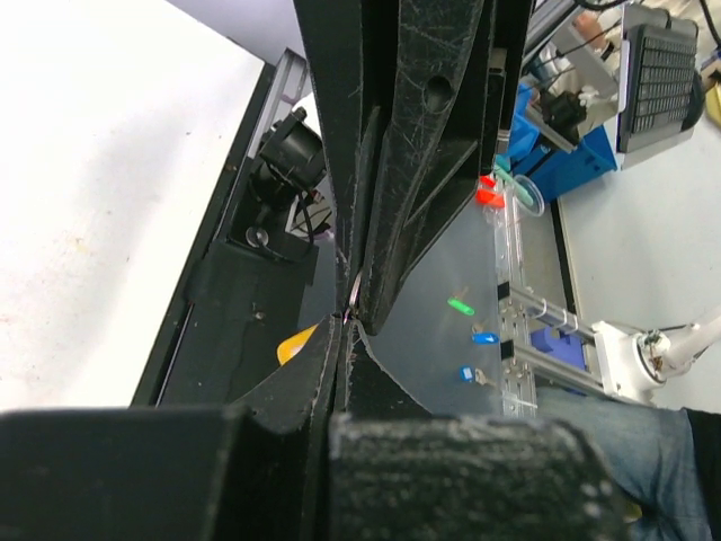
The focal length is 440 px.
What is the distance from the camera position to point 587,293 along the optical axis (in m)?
2.391

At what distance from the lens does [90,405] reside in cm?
40.8

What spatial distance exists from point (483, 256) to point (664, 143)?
1.094 ft

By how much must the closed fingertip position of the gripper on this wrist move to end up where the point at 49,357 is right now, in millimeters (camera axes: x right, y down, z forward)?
(-280, 59, 254)

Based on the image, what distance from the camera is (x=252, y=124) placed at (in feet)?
2.148

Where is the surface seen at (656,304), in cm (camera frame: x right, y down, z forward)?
(139.5, 13.7, 205.2)

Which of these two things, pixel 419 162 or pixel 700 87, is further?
pixel 700 87

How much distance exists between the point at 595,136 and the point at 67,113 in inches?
100.92

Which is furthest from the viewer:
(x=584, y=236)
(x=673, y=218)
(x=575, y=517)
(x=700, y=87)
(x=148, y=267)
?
(x=584, y=236)

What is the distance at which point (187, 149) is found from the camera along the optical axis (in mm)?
575

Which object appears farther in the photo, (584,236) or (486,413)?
(584,236)

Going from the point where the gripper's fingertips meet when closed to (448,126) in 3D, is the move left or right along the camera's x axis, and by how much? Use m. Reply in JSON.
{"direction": "right", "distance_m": 0.037}

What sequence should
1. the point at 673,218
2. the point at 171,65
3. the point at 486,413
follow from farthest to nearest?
the point at 673,218 > the point at 486,413 > the point at 171,65

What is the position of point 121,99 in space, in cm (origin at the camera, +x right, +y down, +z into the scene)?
(-29.6, -22.0, 54.8)

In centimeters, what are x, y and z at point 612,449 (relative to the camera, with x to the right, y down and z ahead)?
(47.7, 32.6, 82.3)

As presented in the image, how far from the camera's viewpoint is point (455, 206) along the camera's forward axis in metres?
0.175

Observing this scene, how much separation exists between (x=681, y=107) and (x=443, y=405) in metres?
0.598

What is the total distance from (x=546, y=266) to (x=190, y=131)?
2.313m

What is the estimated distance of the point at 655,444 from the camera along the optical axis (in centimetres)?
81.8

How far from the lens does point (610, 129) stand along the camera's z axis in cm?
252.8

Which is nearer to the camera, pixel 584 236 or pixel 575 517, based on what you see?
pixel 575 517

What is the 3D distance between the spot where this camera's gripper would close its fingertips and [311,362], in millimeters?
48

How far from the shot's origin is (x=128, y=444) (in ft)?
0.107

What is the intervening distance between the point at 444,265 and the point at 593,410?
0.411 m

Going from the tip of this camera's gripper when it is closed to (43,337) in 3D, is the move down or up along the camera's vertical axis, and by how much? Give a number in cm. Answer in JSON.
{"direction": "down", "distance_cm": 4.0}

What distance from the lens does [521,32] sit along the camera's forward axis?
5.49 inches

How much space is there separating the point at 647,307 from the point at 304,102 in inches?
85.57
